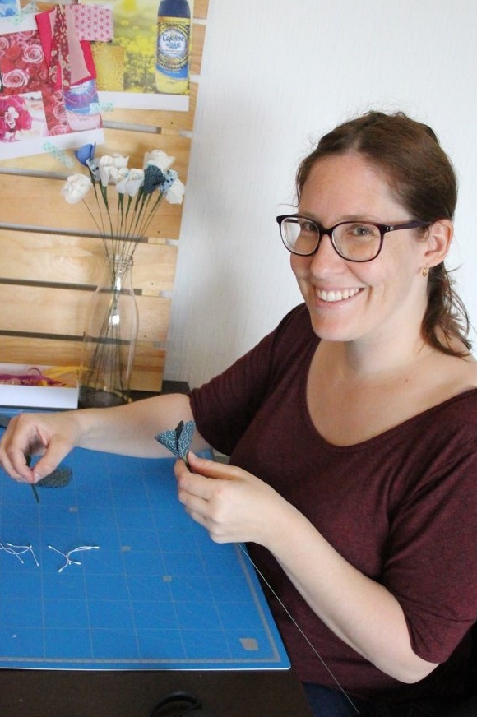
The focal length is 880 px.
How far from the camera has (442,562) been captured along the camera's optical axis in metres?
1.09

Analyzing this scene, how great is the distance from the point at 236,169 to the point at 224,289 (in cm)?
27

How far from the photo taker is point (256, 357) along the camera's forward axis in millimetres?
1579

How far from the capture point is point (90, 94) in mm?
1830

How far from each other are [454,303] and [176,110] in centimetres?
81

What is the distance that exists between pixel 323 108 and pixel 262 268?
1.23 feet

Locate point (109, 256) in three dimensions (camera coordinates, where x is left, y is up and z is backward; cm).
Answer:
(28, 22, -190)

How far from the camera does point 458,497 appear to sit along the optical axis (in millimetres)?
1113

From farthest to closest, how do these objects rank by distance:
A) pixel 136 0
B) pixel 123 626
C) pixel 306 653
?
1. pixel 136 0
2. pixel 306 653
3. pixel 123 626

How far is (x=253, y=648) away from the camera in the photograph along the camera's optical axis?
1.07 m

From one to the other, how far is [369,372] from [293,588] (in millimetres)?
340

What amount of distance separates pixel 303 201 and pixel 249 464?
439mm

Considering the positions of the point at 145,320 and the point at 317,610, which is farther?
the point at 145,320

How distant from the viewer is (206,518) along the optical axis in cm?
106

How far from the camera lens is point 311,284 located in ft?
4.05

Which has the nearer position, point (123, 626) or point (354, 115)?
point (123, 626)

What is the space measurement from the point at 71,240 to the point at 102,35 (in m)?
0.41

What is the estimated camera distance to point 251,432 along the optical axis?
1.48 m

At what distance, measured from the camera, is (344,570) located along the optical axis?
1088mm

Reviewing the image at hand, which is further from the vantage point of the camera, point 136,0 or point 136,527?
point 136,0

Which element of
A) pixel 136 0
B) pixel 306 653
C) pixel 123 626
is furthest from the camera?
pixel 136 0

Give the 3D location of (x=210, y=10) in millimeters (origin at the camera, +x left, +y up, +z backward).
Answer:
(59, 712, -1842)

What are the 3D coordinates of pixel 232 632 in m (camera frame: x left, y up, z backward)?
(0.01, -0.35, -1.09)
